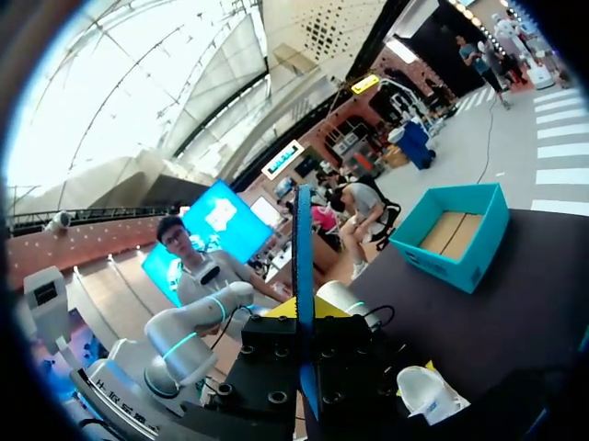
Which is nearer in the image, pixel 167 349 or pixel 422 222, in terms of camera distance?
pixel 167 349

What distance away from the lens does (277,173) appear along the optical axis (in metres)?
6.750

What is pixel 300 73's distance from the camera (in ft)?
16.410

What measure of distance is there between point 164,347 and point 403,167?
4842mm

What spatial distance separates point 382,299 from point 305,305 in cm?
69.5

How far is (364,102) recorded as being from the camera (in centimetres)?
571.6

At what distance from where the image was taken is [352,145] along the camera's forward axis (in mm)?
5140

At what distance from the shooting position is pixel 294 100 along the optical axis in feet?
17.946

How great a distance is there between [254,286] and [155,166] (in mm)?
5369

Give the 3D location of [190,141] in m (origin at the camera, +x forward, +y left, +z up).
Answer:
(4.613, 3.457, 2.506)

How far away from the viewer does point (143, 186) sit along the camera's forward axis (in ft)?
13.143

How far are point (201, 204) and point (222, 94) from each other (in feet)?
16.083

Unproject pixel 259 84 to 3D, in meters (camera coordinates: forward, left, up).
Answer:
(4.780, 1.526, 4.493)

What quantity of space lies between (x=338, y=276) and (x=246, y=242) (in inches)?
67.22

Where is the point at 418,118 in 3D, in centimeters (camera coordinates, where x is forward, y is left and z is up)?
(371.4, -276.1, 267.6)

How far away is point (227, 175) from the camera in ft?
20.611

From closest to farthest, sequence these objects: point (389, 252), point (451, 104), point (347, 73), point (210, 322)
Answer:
point (210, 322) < point (389, 252) < point (451, 104) < point (347, 73)

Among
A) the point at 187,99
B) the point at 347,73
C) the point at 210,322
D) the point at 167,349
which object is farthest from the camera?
the point at 347,73

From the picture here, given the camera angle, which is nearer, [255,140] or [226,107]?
[226,107]

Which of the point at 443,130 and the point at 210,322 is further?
the point at 443,130

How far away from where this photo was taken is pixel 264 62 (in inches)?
165.30

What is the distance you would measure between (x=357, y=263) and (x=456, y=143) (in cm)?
290.9

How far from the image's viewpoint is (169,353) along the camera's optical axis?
271 mm
